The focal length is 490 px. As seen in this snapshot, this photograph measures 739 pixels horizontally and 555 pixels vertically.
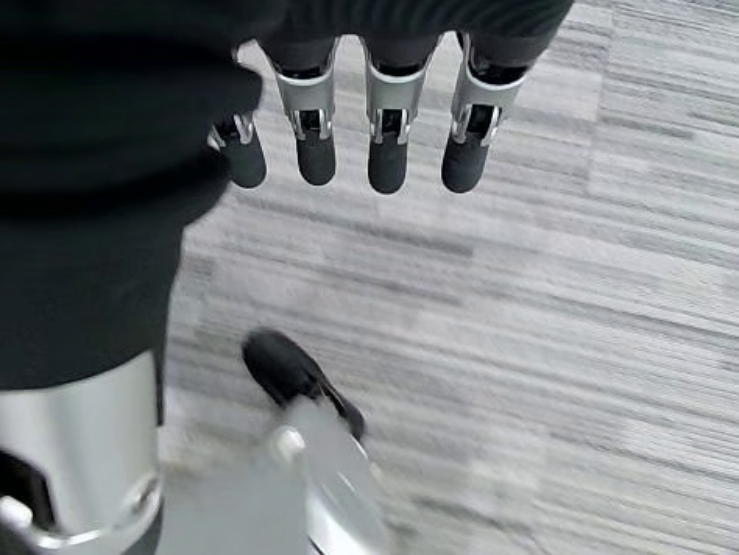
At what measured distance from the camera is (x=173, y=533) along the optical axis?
27.9cm

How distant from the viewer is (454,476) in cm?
58.3

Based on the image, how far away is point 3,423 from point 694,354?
0.717 m

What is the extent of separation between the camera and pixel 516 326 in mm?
627

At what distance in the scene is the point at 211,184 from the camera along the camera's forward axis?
74 mm

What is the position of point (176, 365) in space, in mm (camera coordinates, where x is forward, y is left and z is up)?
(616, 245, -113)

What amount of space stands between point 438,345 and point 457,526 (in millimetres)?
211

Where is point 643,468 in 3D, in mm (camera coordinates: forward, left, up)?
(587, -321, -225)

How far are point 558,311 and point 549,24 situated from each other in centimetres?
58.1

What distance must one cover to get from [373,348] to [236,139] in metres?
0.487

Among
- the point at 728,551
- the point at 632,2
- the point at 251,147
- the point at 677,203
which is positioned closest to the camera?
the point at 251,147

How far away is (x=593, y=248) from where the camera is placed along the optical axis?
2.142ft

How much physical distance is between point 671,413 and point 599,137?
1.204 ft

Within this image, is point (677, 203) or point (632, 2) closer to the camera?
point (677, 203)

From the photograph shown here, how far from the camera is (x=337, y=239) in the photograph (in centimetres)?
65.6

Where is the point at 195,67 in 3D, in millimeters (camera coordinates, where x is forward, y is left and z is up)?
(61, 21, 26)

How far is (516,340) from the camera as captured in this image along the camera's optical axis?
2.043ft

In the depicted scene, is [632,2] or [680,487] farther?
[632,2]

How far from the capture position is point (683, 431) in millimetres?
598

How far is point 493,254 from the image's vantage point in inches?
25.60

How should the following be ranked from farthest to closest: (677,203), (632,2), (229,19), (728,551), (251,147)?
(632,2)
(677,203)
(728,551)
(251,147)
(229,19)

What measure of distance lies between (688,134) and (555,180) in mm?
192
